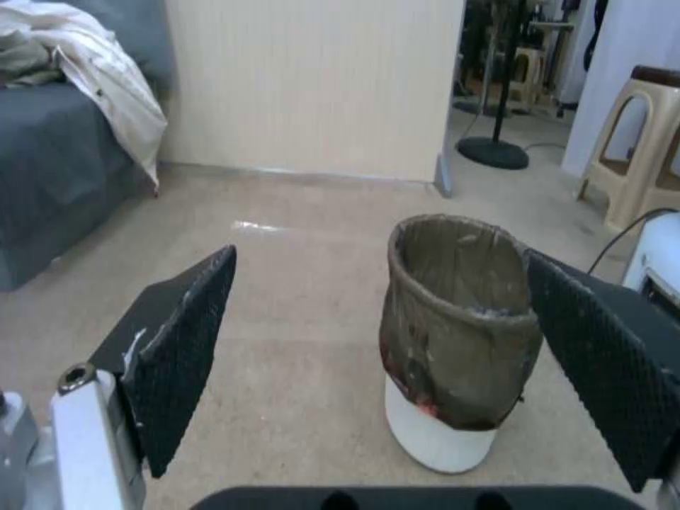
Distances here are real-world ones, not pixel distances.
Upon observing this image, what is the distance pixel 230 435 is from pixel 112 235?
2.167 ft

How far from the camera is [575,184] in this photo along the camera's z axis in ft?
5.652

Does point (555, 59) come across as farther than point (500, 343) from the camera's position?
Yes

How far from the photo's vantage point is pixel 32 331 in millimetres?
662

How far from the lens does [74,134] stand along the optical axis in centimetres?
84.9

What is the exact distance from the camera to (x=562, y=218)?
1388 millimetres

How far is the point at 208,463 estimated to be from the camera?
538 mm

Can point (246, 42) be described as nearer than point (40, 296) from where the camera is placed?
No

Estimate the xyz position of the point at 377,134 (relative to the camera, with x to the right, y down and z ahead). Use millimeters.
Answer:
(157, -386, 1437)

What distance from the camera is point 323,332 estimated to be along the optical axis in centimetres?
78.3

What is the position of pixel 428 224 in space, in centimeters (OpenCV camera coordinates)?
(15.5, -4.6, 60.5)

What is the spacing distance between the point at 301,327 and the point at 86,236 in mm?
658

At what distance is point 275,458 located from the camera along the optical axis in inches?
21.90

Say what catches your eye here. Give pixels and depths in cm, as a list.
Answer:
- trash can [457, 341]: 44.4 cm

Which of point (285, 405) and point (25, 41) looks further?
point (25, 41)

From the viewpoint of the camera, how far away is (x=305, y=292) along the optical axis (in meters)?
0.879

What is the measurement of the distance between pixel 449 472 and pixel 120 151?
106.9 centimetres

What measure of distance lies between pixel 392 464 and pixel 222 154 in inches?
45.99
